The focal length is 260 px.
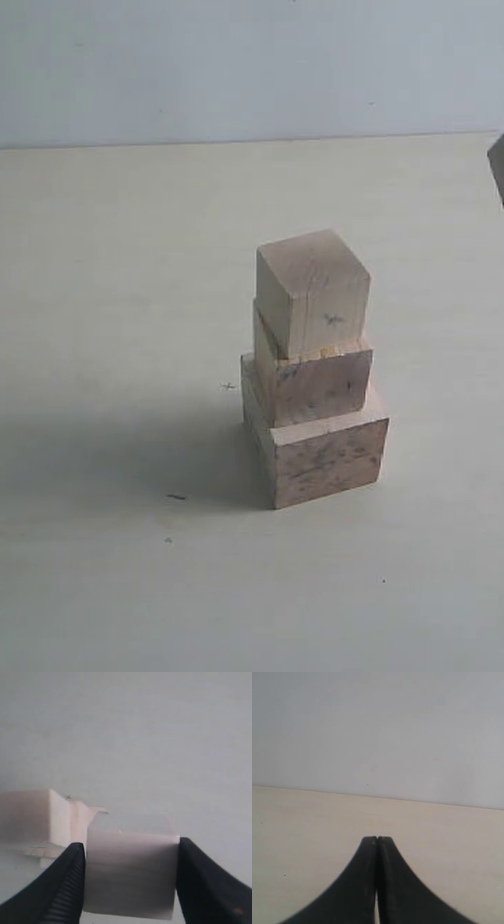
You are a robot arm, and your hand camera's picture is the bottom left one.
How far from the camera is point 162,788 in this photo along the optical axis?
410 millimetres

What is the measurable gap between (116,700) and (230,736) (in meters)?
0.209

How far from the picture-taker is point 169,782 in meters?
0.410

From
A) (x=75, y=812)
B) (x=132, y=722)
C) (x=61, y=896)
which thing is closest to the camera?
(x=61, y=896)

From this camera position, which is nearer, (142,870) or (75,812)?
(142,870)

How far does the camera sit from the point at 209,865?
92 mm

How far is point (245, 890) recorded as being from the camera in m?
0.076

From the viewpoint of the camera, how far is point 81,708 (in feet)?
1.565

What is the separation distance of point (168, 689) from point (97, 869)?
1.379 feet

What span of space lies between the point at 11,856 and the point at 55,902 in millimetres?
382

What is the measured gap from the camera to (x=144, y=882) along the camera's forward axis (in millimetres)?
116

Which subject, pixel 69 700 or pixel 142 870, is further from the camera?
pixel 69 700

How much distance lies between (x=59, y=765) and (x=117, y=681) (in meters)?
0.194

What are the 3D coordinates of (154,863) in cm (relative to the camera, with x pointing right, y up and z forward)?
(1.3, -2.9, 11.6)

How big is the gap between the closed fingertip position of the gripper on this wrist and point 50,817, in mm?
119

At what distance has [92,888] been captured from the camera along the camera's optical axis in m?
0.117

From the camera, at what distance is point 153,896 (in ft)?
0.383

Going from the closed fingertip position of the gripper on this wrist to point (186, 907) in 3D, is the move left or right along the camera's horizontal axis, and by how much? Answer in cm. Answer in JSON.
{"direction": "right", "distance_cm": 2.3}

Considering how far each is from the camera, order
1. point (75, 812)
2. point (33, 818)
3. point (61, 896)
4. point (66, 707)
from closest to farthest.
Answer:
1. point (61, 896)
2. point (33, 818)
3. point (75, 812)
4. point (66, 707)

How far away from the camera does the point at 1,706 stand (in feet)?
1.668

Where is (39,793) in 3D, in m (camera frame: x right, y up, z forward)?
(-0.073, 0.003, 0.221)

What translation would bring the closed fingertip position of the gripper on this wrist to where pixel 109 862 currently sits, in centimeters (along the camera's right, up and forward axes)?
(-0.9, 0.0, -0.5)

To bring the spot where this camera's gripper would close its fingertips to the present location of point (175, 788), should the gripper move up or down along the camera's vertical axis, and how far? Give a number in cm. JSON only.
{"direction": "up", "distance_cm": 4.4}

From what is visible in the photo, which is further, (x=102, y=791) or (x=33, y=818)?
(x=102, y=791)

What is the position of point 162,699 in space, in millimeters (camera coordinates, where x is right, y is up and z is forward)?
(66, 175, 456)

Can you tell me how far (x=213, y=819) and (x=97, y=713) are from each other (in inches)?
10.70

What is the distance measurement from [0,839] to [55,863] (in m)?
0.145
